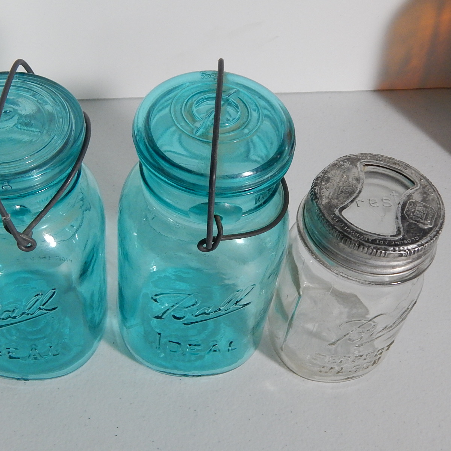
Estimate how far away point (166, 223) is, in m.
0.390
